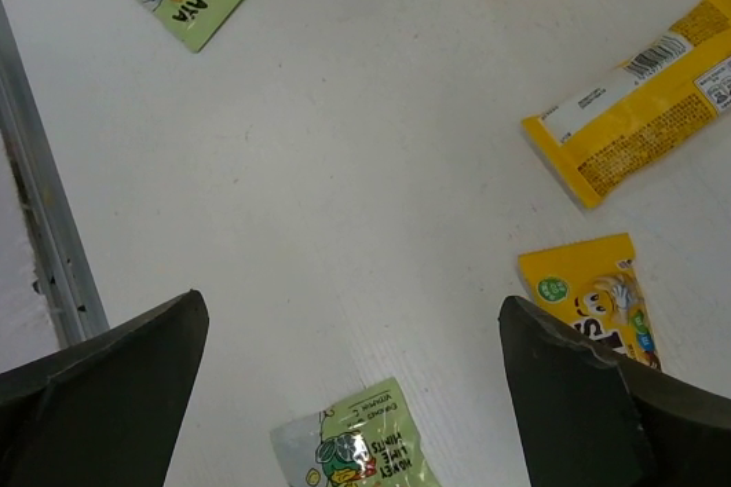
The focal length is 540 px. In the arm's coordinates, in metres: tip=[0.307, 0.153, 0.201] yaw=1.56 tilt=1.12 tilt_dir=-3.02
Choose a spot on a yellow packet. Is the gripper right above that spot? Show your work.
Yellow packet: at (722, 54)
Where the gripper would land: (440, 341)
Error right in the picture ~ 0.159 m
Error up in the picture ~ 0.150 m
Picture right, in the arm's axes = (cos(yaw), sin(yaw)) = (cos(1.56), sin(1.56)) = (0.011, 1.000)
Picture up, in the arm's axes = (-sin(yaw), cos(yaw)) = (-1.000, 0.011)
Move = error right * picture right + error up * picture up = 0.159 * (0.011, 1.000) + 0.150 * (-1.000, 0.011) = (-0.148, 0.161) m
Target = tip + move = (0.307, 0.153) + (-0.148, 0.161) = (0.159, 0.314) m
Length of the move = sqrt((-0.148)**2 + 0.161**2) = 0.219 m
Lined up (within 0.02 m)? 0.219 >= 0.02, so no
